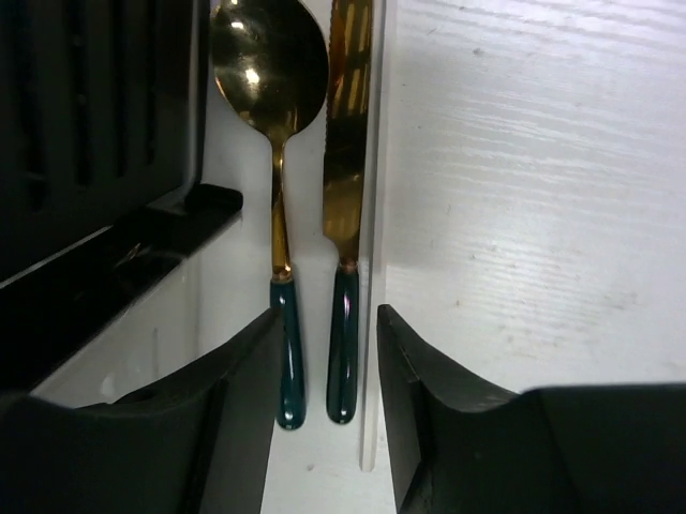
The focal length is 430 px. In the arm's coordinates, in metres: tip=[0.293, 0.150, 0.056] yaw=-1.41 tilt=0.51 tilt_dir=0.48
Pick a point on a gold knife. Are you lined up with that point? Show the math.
Gold knife: at (351, 15)
Where the gripper would land: (342, 284)
Gap right in the image ~ 0.004 m
Gap up in the image ~ 0.096 m
Image right, in the arm's axes = (cos(yaw), sin(yaw)) = (cos(-1.41), sin(-1.41)) = (0.160, -0.987)
Image up, in the arm's axes = (-sin(yaw), cos(yaw)) = (0.987, 0.160)
Move = gap right * image right + gap up * image up = 0.004 * (0.160, -0.987) + 0.096 * (0.987, 0.160) = (0.095, 0.011) m
Target = tip + move = (0.293, 0.150) + (0.095, 0.011) = (0.388, 0.161) m
Length of the move = sqrt(0.095**2 + 0.011**2) = 0.096 m
Lined up (within 0.02 m)? 0.096 >= 0.02, so no
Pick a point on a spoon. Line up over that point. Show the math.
Spoon: at (268, 47)
Where the gripper would land: (342, 284)
Gap right in the image ~ -0.022 m
Gap up in the image ~ 0.087 m
Image right, in the arm's axes = (cos(yaw), sin(yaw)) = (cos(-1.41), sin(-1.41)) = (0.160, -0.987)
Image up, in the arm's axes = (-sin(yaw), cos(yaw)) = (0.987, 0.160)
Move = gap right * image right + gap up * image up = -0.022 * (0.160, -0.987) + 0.087 * (0.987, 0.160) = (0.082, 0.036) m
Target = tip + move = (0.293, 0.150) + (0.082, 0.036) = (0.375, 0.186) m
Length of the move = sqrt(0.082**2 + 0.036**2) = 0.090 m
Already lined up (within 0.02 m)? 0.090 >= 0.02, so no
